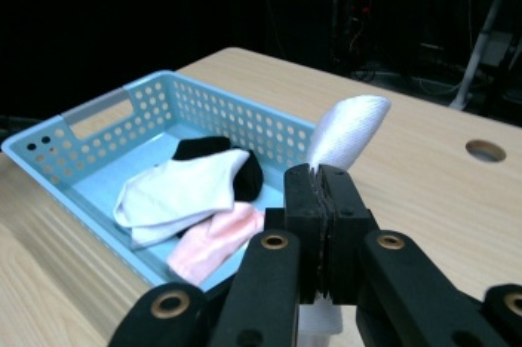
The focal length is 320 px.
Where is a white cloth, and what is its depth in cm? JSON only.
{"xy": [183, 189], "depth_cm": 33.5}
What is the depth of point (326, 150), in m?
0.131
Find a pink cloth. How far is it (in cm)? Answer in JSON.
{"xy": [217, 236], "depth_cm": 31.1}
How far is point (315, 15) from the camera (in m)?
1.533
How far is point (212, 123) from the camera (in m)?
0.436
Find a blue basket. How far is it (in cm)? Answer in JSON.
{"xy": [82, 166], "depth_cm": 39.5}
